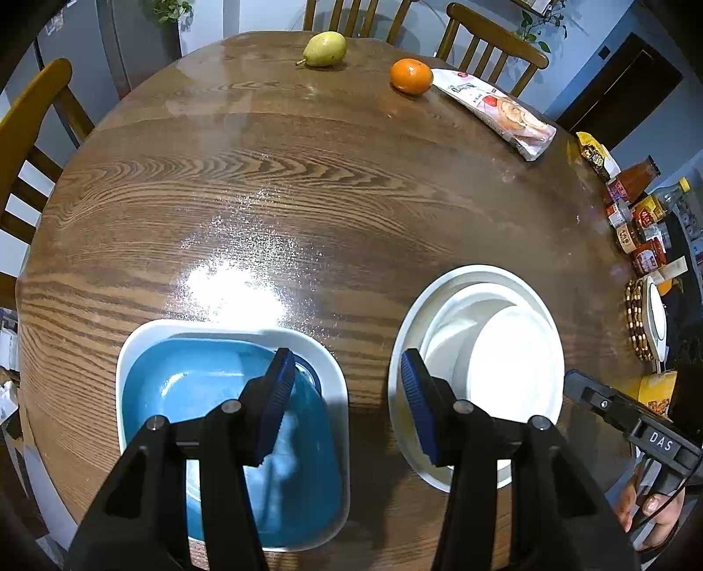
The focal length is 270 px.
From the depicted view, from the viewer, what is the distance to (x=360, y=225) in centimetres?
20.9

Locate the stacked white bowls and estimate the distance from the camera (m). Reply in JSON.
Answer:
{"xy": [492, 364], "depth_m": 0.124}

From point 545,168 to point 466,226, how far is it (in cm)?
27.1

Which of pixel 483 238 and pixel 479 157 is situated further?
pixel 479 157

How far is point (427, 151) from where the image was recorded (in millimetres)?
260

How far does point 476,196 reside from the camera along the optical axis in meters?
0.254

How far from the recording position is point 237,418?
2.86 inches

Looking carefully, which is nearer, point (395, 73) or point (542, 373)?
point (542, 373)

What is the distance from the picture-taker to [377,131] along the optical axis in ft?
0.831

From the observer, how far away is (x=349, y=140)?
0.240m

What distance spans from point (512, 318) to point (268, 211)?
0.599ft

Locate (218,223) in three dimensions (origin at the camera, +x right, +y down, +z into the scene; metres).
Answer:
(-0.103, -0.049, 0.184)

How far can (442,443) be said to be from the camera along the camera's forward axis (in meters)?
0.065

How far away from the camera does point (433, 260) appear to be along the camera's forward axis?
8.40 inches

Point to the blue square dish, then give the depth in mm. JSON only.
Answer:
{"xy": [307, 468], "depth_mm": 126}

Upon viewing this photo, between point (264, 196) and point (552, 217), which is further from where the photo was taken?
point (552, 217)

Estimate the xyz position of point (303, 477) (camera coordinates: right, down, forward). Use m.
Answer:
(-0.029, 0.111, 0.127)

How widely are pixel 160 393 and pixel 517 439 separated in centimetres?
18.2

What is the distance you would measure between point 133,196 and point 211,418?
22.4cm
